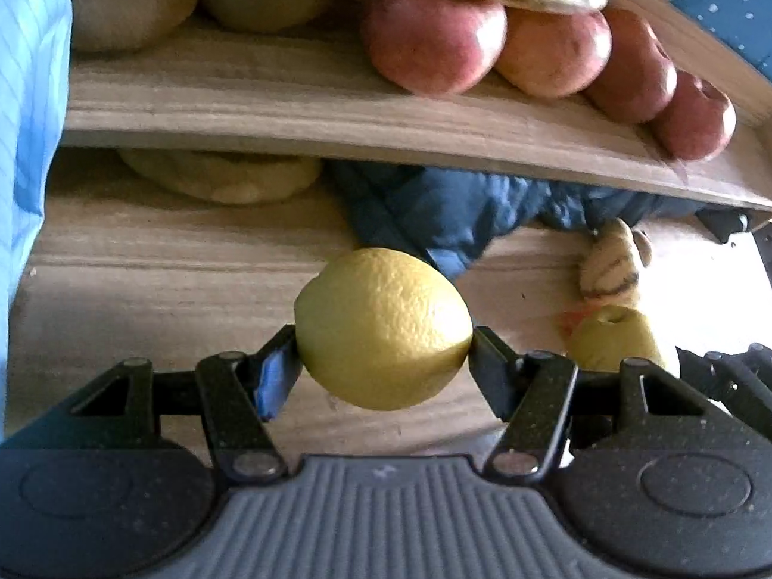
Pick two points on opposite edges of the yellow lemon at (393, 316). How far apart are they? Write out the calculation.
True size ≈ 4.9 cm
Endpoints: (323, 387), (438, 272)
Size in pixels = sqrt((438 - 323)^2 + (387 - 272)^2) = 163 px
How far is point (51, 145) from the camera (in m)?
0.129
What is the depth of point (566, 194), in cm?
24.7
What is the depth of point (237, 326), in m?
0.187
